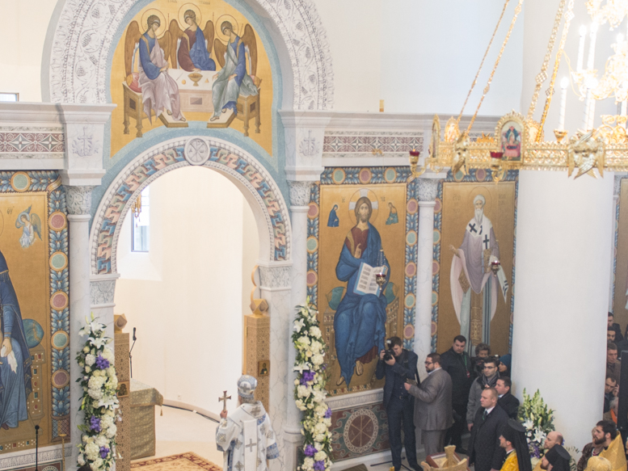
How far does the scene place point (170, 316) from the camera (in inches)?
649

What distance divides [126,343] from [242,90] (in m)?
3.16

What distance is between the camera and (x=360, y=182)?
12.5m

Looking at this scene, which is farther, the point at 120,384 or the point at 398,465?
the point at 398,465

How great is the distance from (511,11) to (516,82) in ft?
3.49

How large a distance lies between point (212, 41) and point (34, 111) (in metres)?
2.29

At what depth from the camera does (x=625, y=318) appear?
53.6 ft

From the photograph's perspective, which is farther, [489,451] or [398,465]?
[398,465]

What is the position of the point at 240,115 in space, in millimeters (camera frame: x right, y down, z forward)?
(-844, -1376, 11319)

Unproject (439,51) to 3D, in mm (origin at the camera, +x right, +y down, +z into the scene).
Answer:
(1760, -2591, 14028)

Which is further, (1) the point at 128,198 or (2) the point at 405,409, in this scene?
(2) the point at 405,409

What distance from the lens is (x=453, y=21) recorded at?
14.1 m

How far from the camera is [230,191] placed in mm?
15261

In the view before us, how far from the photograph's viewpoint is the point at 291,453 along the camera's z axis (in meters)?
12.1

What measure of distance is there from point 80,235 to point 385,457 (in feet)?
17.7

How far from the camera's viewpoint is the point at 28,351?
1000 cm

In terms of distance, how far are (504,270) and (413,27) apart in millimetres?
3624

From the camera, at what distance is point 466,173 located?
13489 mm

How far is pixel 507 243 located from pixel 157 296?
612 centimetres

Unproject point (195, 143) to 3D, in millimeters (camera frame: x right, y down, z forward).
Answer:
(-1317, -1017, 10923)

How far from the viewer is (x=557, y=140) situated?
7444 mm
